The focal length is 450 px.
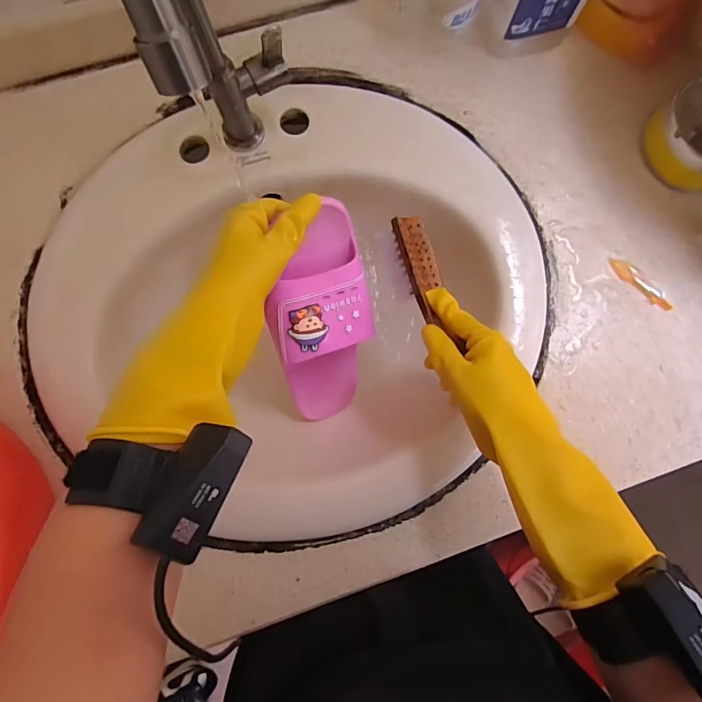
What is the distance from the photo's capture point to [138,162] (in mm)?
458

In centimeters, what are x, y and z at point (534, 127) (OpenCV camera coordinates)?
(20.0, -24.0, 46.8)

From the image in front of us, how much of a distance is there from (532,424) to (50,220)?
0.498 m

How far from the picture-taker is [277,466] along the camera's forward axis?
1.470 feet

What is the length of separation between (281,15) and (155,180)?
22.9 centimetres

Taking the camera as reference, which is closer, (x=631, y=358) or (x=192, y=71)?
(x=192, y=71)

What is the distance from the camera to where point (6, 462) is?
0.378m

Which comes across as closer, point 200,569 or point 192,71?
point 192,71

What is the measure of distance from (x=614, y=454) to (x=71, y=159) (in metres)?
0.625

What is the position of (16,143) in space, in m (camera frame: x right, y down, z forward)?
(-0.337, -0.210, 0.476)

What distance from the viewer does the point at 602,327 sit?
442 millimetres

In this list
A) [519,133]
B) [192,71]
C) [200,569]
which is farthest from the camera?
[519,133]

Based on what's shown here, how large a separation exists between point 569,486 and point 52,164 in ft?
1.845

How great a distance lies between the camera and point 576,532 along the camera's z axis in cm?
28.3

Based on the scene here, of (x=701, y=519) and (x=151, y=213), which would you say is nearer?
(x=151, y=213)

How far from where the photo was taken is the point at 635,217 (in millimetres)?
458

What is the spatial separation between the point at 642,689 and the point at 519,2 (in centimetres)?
54.8

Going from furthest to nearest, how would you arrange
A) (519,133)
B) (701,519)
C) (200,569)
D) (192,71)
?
(701,519) > (519,133) > (200,569) > (192,71)

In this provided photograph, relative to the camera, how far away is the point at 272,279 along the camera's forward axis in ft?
1.120

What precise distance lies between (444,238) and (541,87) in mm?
206

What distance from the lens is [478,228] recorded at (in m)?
0.440

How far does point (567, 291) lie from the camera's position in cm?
44.8

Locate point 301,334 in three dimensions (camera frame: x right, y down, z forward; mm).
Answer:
(-41, -14, 388)
